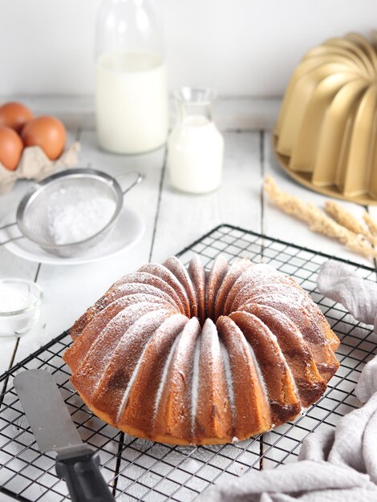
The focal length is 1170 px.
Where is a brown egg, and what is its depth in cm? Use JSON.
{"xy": [46, 135], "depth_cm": 137.8}
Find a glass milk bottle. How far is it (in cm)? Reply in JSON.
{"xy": [195, 143], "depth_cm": 133.9}
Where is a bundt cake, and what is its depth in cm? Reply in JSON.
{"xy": [200, 352], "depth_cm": 94.5}
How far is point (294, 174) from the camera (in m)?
1.384
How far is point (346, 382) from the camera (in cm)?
101.3
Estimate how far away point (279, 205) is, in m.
1.322
